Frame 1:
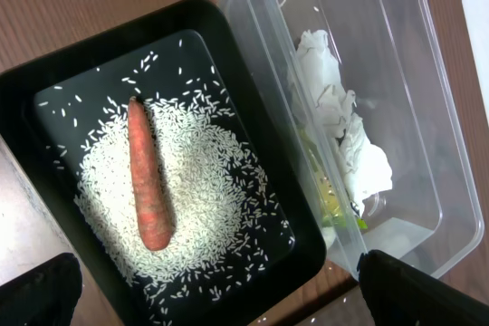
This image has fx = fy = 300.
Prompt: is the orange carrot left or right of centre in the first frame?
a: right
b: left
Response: b

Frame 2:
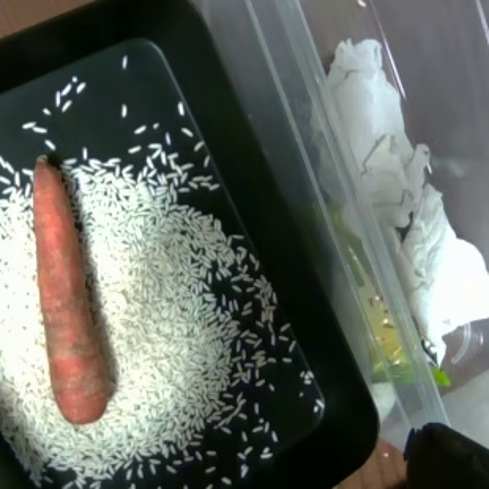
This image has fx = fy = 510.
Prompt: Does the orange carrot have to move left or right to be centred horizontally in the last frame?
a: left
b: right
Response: b

